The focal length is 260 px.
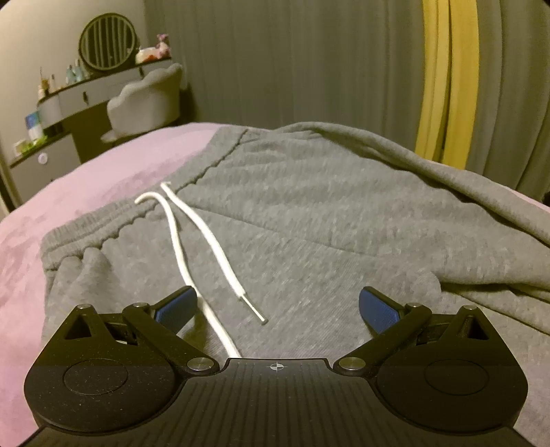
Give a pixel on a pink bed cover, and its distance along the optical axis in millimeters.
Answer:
(86,186), 327 millimeters

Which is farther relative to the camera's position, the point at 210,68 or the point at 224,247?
the point at 210,68

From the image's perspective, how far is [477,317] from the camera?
0.231 ft

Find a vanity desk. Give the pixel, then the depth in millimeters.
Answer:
(79, 100), 871 millimeters

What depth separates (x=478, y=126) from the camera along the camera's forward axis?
640 millimetres

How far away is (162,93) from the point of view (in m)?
1.05

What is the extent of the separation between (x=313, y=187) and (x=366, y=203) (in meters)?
0.06

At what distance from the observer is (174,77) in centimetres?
106.4

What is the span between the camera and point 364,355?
0.06m

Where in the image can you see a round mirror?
(107,40)

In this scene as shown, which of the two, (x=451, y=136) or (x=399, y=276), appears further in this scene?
(x=451, y=136)

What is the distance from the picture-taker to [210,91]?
122.6 cm

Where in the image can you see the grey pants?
(309, 213)

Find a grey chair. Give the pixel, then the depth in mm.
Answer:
(148, 101), 1022 mm

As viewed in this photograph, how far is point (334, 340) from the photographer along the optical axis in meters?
0.13

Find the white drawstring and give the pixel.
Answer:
[213, 243]

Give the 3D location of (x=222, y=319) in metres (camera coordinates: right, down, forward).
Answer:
(-0.032, 0.058, 0.148)

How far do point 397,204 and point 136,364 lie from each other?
24.8cm

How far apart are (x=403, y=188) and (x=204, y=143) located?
12.68 inches

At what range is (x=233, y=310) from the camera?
0.15 metres

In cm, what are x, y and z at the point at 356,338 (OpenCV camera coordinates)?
(4.7, 6.4, 13.1)

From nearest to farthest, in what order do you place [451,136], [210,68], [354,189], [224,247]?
1. [224,247]
2. [354,189]
3. [451,136]
4. [210,68]

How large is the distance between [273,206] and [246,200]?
0.093ft
